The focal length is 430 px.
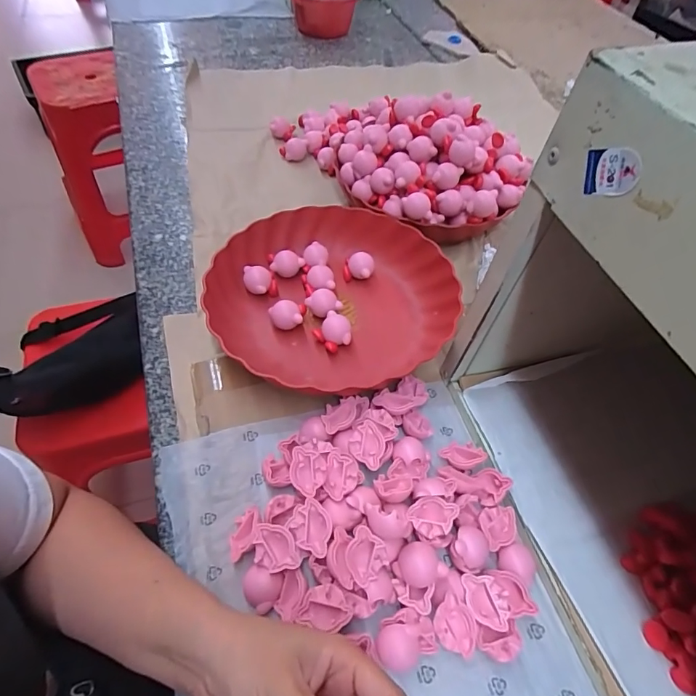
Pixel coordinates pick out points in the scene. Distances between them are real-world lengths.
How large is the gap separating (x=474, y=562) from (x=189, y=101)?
771 mm

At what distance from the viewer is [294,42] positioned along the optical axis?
2.934ft

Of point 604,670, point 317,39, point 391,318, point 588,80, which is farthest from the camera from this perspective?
point 317,39

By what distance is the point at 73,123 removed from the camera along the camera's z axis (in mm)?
1234

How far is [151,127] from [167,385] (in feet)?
1.535

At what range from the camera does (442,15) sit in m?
1.106

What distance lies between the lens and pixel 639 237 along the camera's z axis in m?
0.189

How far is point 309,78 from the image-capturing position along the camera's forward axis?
867 mm

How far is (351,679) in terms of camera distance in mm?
217

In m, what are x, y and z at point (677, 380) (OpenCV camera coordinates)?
(0.310, 0.030, 0.405)

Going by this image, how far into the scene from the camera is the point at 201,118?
0.672m

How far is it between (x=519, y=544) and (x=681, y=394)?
0.737ft

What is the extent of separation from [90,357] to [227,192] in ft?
1.032

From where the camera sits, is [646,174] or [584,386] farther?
[584,386]

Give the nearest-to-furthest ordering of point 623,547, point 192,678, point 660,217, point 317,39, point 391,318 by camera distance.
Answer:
point 660,217 → point 192,678 → point 623,547 → point 391,318 → point 317,39

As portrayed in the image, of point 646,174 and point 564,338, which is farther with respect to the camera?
point 564,338

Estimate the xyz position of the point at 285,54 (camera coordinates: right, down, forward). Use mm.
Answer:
(-127, -595, 874)

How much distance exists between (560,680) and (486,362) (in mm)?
233

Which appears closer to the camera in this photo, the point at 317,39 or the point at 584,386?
the point at 584,386

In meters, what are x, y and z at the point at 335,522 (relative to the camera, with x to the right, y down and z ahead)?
(-0.009, 0.125, 0.310)

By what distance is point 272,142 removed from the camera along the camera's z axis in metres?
0.657

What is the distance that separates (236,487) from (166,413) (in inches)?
3.97

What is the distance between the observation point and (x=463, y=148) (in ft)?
1.596
